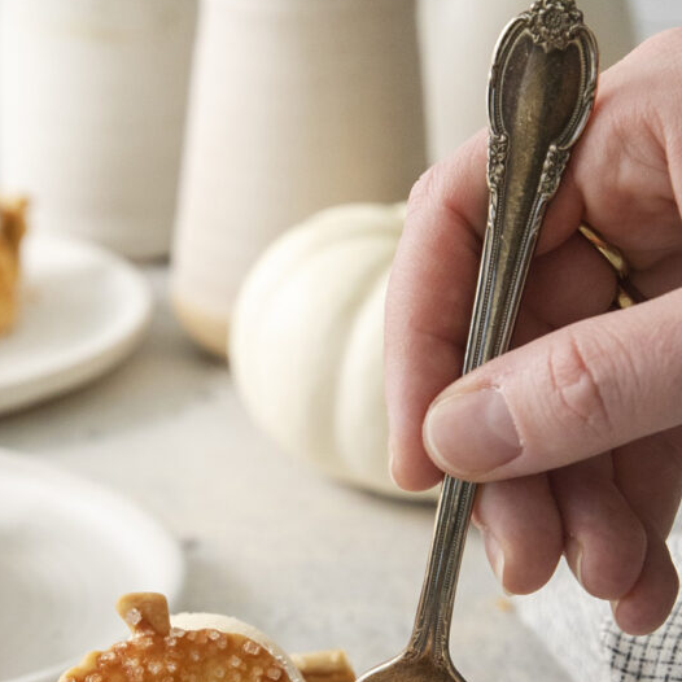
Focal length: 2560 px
[request] Distance of point column 158, row 667 from the lens in cm?
[reply] 47.4 centimetres
[request] What's the length of the vector from the silver fork at pixel column 425, row 670 to the white decorative pumpkin at pixel column 323, row 341 in cm?
[reply] 22.6 centimetres
[request] depth of point column 503, row 129
(Unit: cm)
[reply] 44.2 centimetres
[request] Distance of the white decorative pumpkin from the lens in cm?
[reply] 66.8 centimetres
[request] Depth estimate for the silver fork, please. (Unit: cm)
[reply] 45.9 centimetres
[request] Guess how far point column 477, row 21 is from the lens. (Unit: cm)
[reply] 78.1 centimetres
